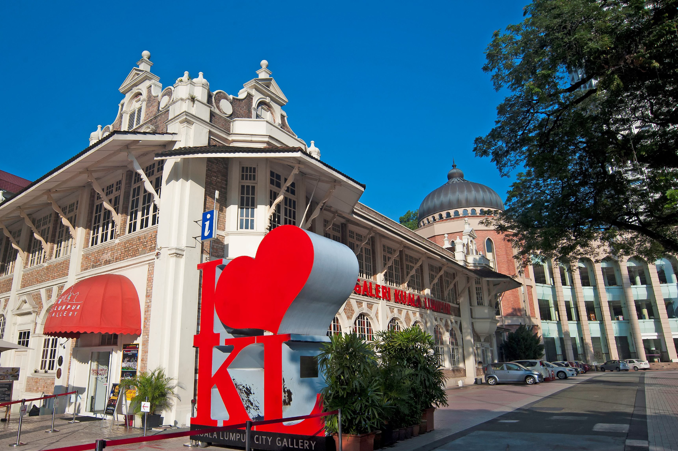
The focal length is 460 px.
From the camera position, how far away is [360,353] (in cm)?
834

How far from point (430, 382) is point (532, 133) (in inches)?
285

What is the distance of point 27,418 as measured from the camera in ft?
46.2

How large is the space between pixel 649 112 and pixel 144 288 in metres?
14.3

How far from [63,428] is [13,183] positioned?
68.3 metres

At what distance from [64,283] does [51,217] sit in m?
4.31

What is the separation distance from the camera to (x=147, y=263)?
13288mm

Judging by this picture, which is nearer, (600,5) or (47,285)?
(600,5)

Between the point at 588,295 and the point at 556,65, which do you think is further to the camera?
the point at 588,295

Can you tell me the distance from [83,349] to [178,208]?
6.68m

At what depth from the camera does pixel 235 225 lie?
14.1 m

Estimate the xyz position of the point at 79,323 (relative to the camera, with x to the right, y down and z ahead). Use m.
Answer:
(-7.14, 2.69, 12.08)

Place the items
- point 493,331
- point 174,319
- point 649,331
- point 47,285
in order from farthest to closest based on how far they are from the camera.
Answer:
point 649,331 → point 493,331 → point 47,285 → point 174,319

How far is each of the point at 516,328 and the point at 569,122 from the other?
35.0m

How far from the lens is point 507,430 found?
11216 millimetres

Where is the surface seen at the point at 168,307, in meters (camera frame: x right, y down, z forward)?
(-4.63, 2.23, 12.05)

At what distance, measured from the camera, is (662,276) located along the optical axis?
5376 cm

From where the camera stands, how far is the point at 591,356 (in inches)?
2172

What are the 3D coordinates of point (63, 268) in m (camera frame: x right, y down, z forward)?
(-10.66, 1.67, 16.99)

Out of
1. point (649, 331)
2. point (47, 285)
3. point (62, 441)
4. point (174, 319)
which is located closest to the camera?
point (62, 441)

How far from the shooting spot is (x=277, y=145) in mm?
15056

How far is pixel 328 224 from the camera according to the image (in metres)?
19.1

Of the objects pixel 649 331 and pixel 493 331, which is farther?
pixel 649 331
